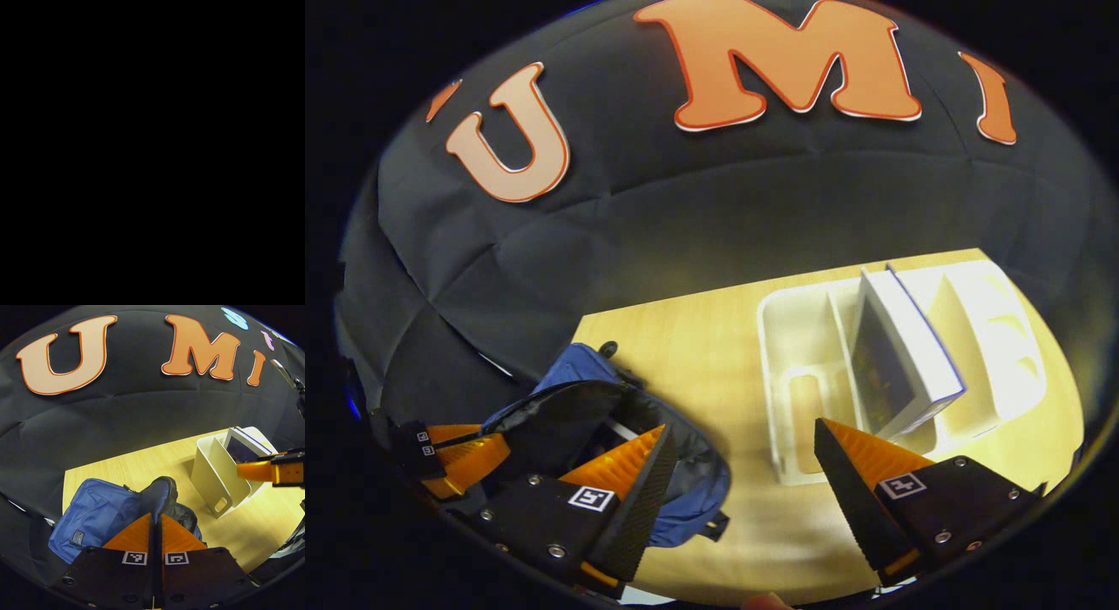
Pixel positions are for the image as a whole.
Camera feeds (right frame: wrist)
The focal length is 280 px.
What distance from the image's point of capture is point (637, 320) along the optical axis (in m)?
0.632

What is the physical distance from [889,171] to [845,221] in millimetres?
141

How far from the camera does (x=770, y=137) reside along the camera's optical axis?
0.305 m

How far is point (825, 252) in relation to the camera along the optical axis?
52.0cm

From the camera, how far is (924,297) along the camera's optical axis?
0.931ft

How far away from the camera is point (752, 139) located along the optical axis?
0.310 m

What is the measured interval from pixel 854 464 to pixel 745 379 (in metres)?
0.367

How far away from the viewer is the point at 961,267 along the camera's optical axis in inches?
9.49

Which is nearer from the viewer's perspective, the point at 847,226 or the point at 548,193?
the point at 548,193

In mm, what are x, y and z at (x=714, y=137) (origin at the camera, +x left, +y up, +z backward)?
(2, 262, -310)

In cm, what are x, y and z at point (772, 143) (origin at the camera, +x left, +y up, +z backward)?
(-8.0, 25.9, -31.4)

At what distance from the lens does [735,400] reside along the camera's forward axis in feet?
1.372

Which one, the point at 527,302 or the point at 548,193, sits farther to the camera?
the point at 527,302

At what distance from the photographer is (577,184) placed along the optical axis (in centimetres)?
37.1

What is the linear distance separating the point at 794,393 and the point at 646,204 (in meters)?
0.417

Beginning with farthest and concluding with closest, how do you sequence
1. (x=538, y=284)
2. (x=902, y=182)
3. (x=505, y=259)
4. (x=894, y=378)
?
(x=538, y=284), (x=505, y=259), (x=902, y=182), (x=894, y=378)

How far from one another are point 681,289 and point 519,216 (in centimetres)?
40.9
